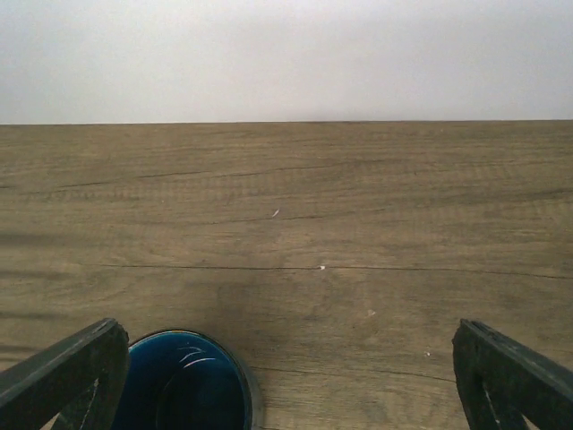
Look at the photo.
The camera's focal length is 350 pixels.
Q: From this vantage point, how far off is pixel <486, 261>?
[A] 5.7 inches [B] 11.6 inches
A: [B]
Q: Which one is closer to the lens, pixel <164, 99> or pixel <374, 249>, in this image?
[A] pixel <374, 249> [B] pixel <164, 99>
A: [A]
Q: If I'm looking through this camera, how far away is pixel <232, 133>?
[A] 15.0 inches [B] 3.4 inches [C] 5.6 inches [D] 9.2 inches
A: [A]
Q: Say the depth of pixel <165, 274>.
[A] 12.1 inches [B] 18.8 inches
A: [A]
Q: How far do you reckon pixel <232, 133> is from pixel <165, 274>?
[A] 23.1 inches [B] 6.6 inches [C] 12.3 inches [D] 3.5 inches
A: [B]
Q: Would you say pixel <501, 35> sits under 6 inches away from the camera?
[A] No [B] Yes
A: [A]
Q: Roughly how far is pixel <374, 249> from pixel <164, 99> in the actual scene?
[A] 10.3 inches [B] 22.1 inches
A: [A]
